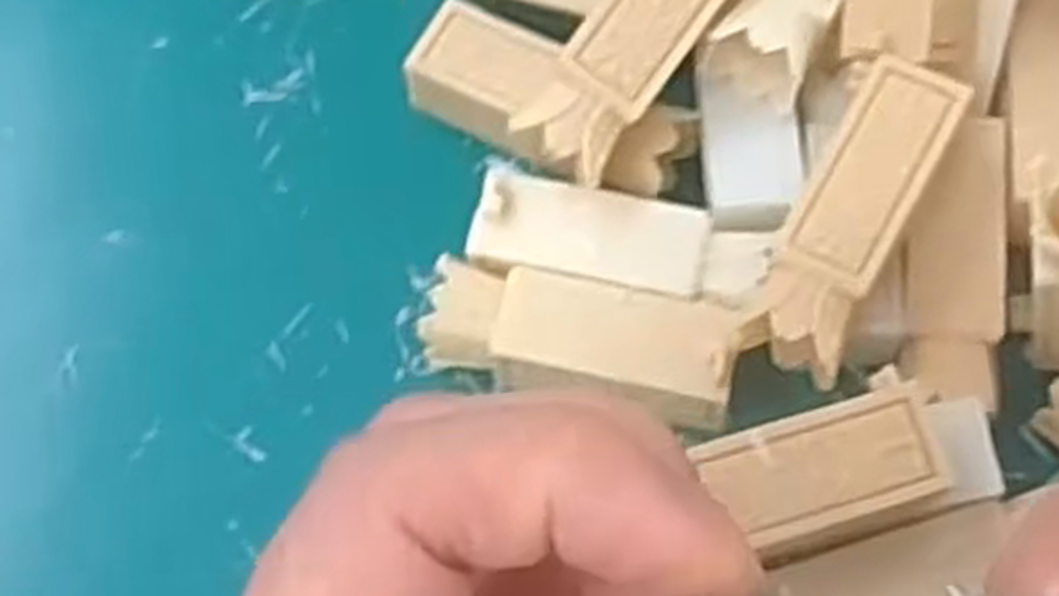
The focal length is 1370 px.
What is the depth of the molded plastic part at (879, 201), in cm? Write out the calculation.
Edge pixels: (926, 67), (777, 363)
Actual span ≈ 6.4 cm
Span in pixels = √((926 - 777)² + (363 - 67)²) = 331 px
Depth = focal length · actual span / span in pixels = 1370 · 6.4 / 331 = 26.5 cm
